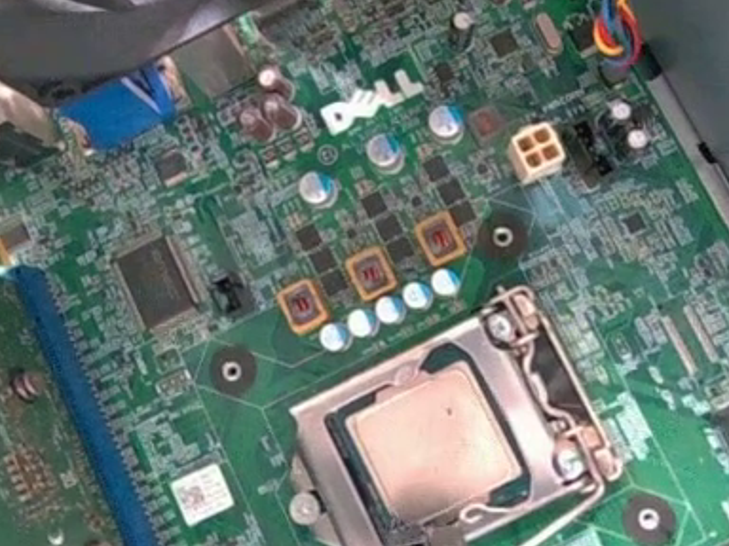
Let me check the distance from the surface at (369, 133) to the cpu near (431, 446). (in m)
=> 0.080 meters
What distance is the cpu near (431, 446) from the camera at? (in m)
=> 0.177 meters
Which of these is closer to the viewer: the surface at (2, 48) or the surface at (540, 535)?
=> the surface at (2, 48)
What is the direct line distance between the surface at (149, 213) and the surface at (2, 48)? (in m)
=> 0.075 meters
Report the depth value at the surface at (48, 281). (in m)
=> 0.197 meters
Estimate the distance from the camera to the surface at (149, 213). (in m)
=> 0.196 meters
Is the gap between the camera and the surface at (19, 175) smaller than 0.28 meters?
=> yep
I'd like the distance from the camera to the surface at (369, 133). (in m)
=> 0.193 meters
